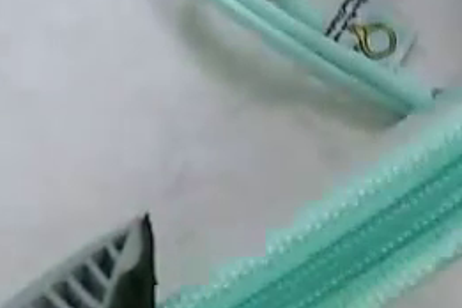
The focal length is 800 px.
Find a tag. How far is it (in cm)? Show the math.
Location: (360, 27)
Opposite edges: (336, 7), (412, 45)
Span in pixels = √((412 - 336)² + (45 - 7)²) = 85 px
Actual span ≈ 2.9 cm
Distance from the camera = focal length × actual span / span in pixels = 800 × 2.9 / 85 = 27.3 cm
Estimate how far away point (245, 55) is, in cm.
27.3
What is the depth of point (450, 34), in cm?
27.1
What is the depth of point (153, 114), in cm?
26.9
